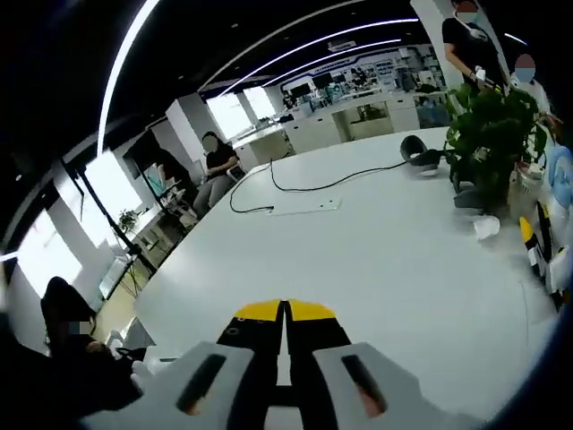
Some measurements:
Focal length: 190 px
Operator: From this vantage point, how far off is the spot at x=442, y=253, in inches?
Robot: 11 inches
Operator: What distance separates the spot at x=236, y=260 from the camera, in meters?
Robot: 0.54 meters
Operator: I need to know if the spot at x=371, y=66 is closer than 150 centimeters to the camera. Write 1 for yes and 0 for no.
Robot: 0
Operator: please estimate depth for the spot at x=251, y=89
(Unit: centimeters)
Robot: 433 centimeters
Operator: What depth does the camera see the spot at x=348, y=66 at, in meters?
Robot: 3.17 meters
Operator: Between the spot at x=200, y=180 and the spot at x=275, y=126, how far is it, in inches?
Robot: 62 inches
